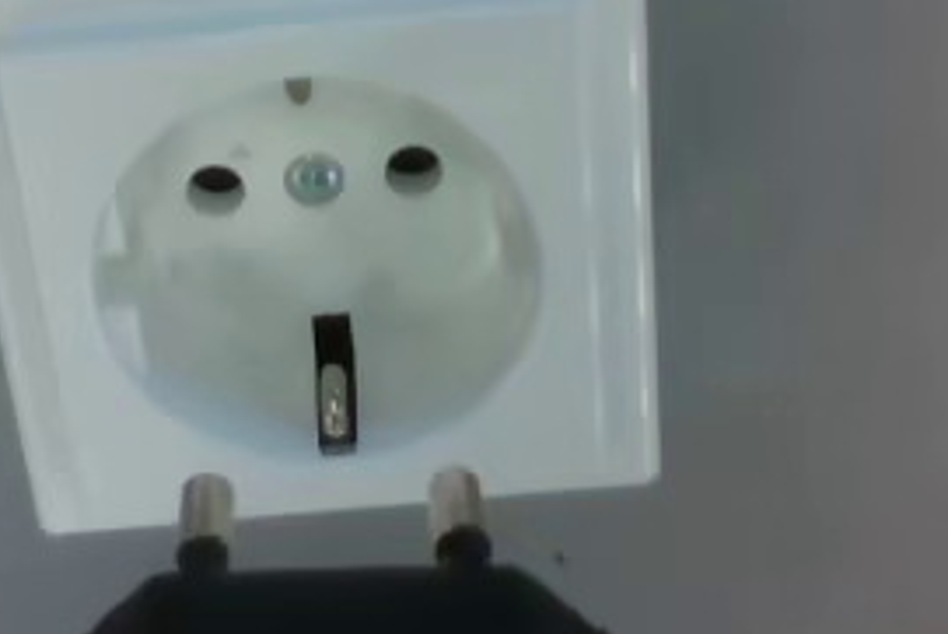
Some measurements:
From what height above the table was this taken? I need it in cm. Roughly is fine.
21 centimetres

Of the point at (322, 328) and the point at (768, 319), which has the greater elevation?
the point at (322, 328)

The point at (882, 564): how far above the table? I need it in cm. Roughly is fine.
0 centimetres

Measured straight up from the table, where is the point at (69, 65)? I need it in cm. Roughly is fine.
5 centimetres

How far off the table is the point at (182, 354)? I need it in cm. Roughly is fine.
4 centimetres

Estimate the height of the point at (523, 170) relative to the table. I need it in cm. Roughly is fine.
5 centimetres

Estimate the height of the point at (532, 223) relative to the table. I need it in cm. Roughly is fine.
5 centimetres

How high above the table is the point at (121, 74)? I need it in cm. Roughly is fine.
5 centimetres

